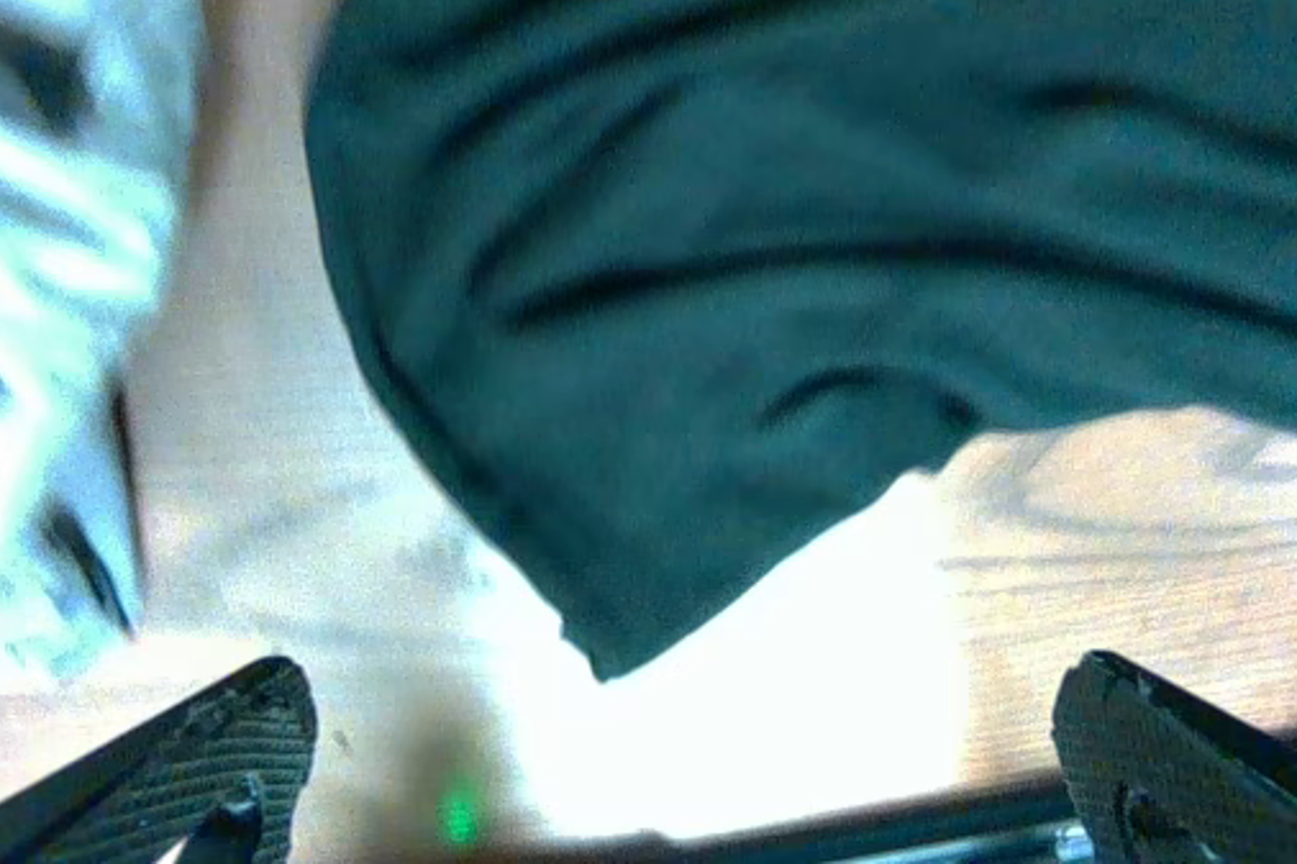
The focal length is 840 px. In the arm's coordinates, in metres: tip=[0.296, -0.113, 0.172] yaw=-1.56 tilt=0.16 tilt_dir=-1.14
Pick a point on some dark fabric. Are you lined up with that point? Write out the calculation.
Dark fabric: pixel (816, 206)
Spot straight below the gripper: (600, 297)
Error right in the picture: about 0.066 m
Error up in the picture: about 0.027 m
Picture right, in the arm's axes = (cos(yaw), sin(yaw)) = (cos(-1.56), sin(-1.56)) = (0.011, -1.000)
Picture up, in the arm's axes = (-sin(yaw), cos(yaw)) = (1.000, 0.011)
Move = error right * picture right + error up * picture up = 0.066 * (0.011, -1.000) + 0.027 * (1.000, 0.011) = (0.028, -0.066) m
Goal = tip + move = (0.296, -0.113) + (0.028, -0.066) = (0.324, -0.179) m
Distance to move = sqrt(0.028^2 + (-0.066)^2) = 0.072 m
Lined up (within 0.02 m)? 0.072 >= 0.02, so no
